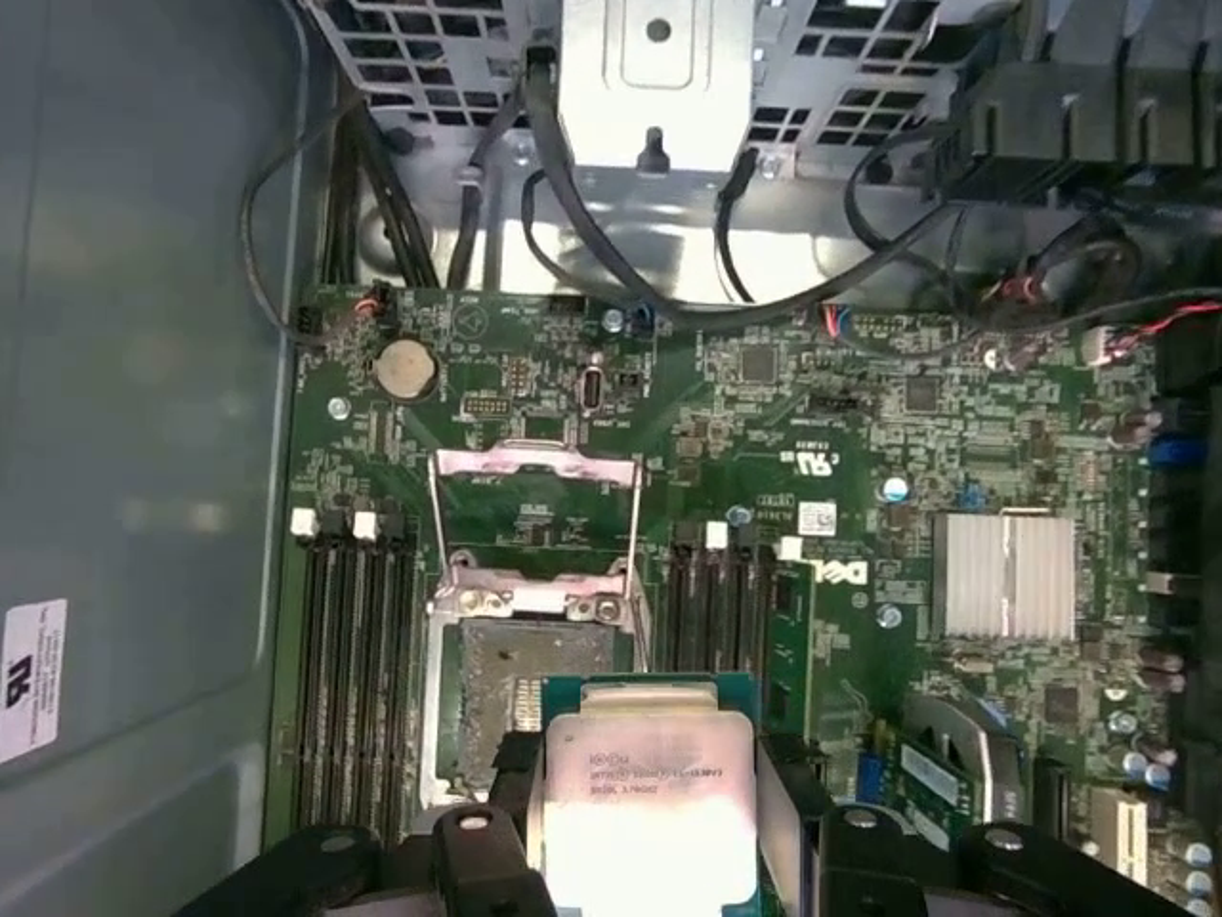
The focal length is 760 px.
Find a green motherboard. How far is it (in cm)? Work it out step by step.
Position in the image: (804, 463)
Opposite edges: (283, 565), (1142, 565)
Span in the image = 1142 - 283 = 859 px
Physical span ~ 29.9 cm
Distance from the camera = focal length * physical span / span in the image = 760 * 29.9 / 859 = 26.5 cm
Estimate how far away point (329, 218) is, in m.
0.283
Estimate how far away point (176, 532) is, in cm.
20.1
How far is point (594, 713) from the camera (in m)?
0.157
